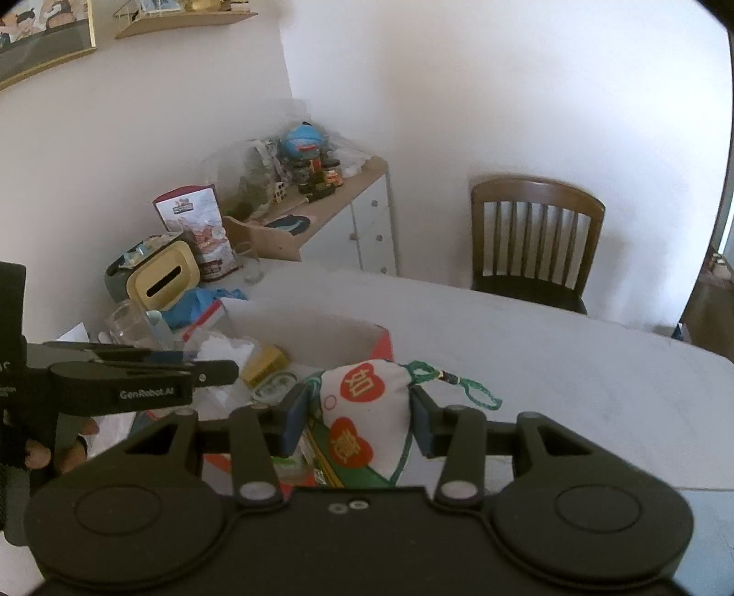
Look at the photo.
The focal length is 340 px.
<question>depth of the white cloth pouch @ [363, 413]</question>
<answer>The z-distance from the camera to the white cloth pouch @ [363, 413] is 4.7 inches.</answer>
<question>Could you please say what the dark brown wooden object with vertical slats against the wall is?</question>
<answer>A chair</answer>
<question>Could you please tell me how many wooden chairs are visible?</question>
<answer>One chair</answer>
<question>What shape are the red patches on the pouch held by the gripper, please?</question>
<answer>The red patches are heart-shaped.</answer>
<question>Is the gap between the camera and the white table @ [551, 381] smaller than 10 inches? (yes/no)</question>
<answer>no</answer>
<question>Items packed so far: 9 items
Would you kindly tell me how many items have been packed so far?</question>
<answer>9 items</answer>
